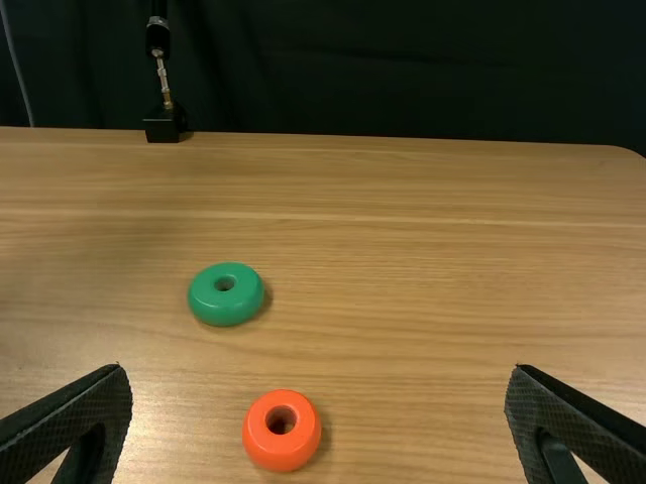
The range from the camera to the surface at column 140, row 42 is 64.5 cm.
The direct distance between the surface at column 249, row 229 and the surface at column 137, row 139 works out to 29.9 cm.
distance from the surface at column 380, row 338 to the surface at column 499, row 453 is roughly 10.2 cm
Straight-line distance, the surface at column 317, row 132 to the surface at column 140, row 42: 32.9 cm.
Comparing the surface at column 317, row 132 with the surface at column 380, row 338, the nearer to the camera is the surface at column 380, row 338.
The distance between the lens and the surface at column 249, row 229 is 39.7 cm.
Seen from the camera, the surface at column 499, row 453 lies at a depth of 22.2 cm.
